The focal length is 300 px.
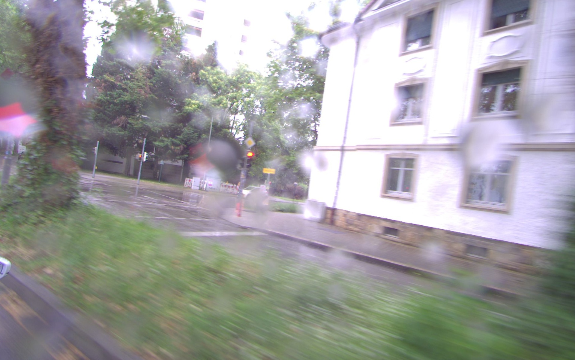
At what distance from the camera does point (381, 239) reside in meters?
12.2

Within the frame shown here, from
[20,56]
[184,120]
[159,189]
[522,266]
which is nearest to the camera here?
[20,56]

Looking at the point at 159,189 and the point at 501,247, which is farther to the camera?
the point at 159,189

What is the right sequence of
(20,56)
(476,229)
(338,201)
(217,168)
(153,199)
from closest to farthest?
1. (20,56)
2. (476,229)
3. (338,201)
4. (153,199)
5. (217,168)

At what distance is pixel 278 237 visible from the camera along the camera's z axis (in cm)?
1044

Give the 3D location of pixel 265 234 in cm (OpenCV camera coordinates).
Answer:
(-78, 189, 1063)

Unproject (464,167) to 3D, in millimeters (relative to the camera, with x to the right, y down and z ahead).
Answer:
(6278, -415, 10520)

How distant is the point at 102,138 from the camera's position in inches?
1424

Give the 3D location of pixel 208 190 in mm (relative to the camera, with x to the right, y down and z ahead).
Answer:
(-9169, 1171, 34337)

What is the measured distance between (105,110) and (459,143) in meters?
35.4

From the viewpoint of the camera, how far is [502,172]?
10156 millimetres

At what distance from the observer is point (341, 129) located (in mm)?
15218

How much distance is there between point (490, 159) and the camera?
9951 millimetres

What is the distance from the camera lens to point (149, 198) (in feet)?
53.9

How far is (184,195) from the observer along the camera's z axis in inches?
1305

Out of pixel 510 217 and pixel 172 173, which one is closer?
pixel 510 217

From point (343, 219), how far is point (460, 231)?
5.22m

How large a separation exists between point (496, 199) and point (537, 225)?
59.8 inches

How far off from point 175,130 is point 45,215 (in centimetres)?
3215

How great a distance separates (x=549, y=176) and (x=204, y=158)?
3515 centimetres

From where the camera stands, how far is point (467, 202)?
10450 mm

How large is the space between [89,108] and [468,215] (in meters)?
11.5

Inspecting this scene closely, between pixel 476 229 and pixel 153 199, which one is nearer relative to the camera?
pixel 476 229
